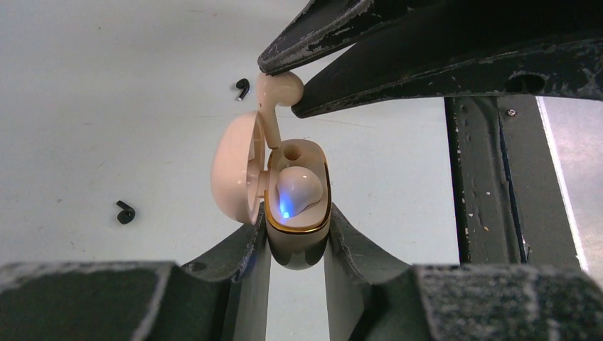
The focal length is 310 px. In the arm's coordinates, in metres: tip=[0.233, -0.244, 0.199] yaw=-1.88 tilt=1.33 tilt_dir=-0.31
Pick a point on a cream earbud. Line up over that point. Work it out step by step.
Cream earbud: at (298, 182)
Where the gripper would land: (300, 209)
Offset right in the picture ≈ 0.000 m
Offset up in the picture ≈ -0.009 m (measured in the arm's xy plane; from this camera angle, the point appears above the landing spot)
Picture right, in the arm's axes = (cos(yaw), sin(yaw)) = (cos(-1.88), sin(-1.88)) = (-0.304, -0.953)
Picture up, in the arm's axes = (-sin(yaw), cos(yaw)) = (0.953, -0.304)
Move = offset right × picture right + offset up × picture up = 0.000 × (-0.304, -0.953) + (-0.009) × (0.953, -0.304) = (-0.009, 0.003) m
New position = tip + move = (0.233, -0.244) + (-0.009, 0.003) = (0.224, -0.241) m
Length of the move = √((-0.009)² + 0.003²) = 0.009 m
Lined up already (within 0.02 m)? 0.009 < 0.02, so yes
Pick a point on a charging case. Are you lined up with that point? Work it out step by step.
Charging case: at (244, 182)
Where the gripper would land: (300, 209)
Offset right in the picture ≈ -0.016 m
Offset up in the picture ≈ -0.013 m (measured in the arm's xy plane; from this camera angle, the point appears above the landing spot)
Picture right, in the arm's axes = (cos(yaw), sin(yaw)) = (cos(-1.88), sin(-1.88)) = (-0.304, -0.953)
Picture up, in the arm's axes = (-sin(yaw), cos(yaw)) = (0.953, -0.304)
Move = offset right × picture right + offset up × picture up = -0.016 × (-0.304, -0.953) + (-0.013) × (0.953, -0.304) = (-0.008, 0.019) m
New position = tip + move = (0.233, -0.244) + (-0.008, 0.019) = (0.225, -0.225) m
Length of the move = √((-0.008)² + 0.019²) = 0.021 m
Lined up (within 0.02 m)? 0.021 ≥ 0.02, so no
